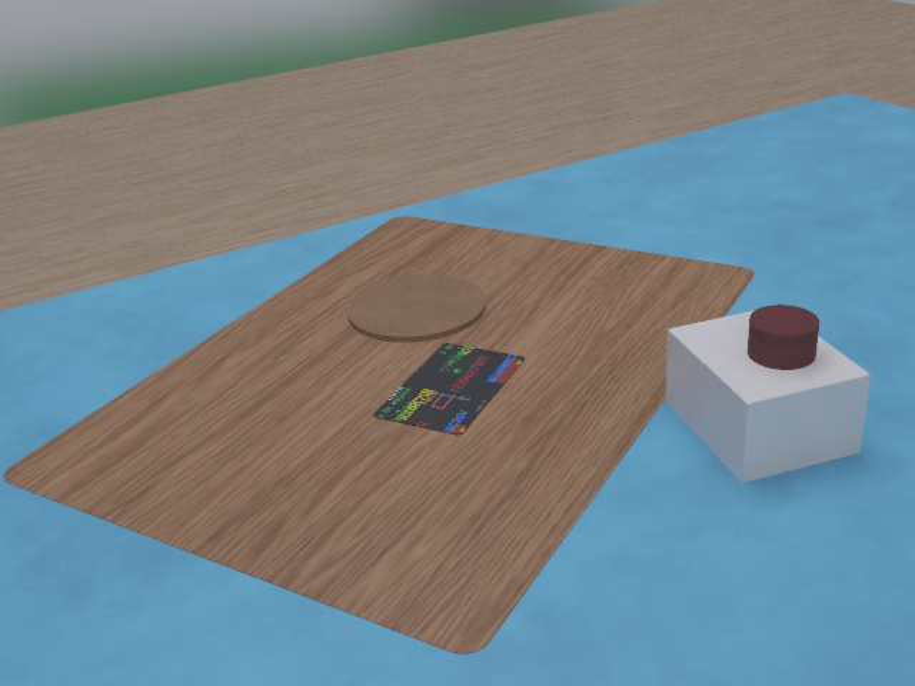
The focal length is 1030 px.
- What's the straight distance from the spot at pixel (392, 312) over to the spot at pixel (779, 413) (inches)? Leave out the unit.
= 11
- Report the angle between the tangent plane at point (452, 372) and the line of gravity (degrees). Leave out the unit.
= 90
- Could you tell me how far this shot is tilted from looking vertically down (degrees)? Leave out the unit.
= 61
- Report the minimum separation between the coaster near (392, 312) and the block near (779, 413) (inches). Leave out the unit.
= 6
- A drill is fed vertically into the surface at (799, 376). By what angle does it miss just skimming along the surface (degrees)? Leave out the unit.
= 89
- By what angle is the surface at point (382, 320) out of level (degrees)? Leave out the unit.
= 0
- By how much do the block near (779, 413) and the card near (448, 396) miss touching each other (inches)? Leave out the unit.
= 3
